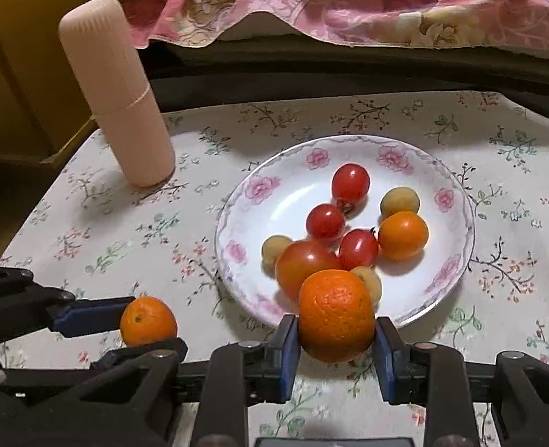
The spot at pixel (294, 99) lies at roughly forty-one centimetres from the camera.
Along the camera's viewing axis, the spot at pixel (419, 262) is twenty-seven centimetres out.
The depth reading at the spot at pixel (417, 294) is twenty-five centimetres.
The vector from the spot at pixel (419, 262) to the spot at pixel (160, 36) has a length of thirty-three centimetres.
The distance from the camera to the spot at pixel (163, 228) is thirty-six centimetres.
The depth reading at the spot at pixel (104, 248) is thirty-six centimetres.
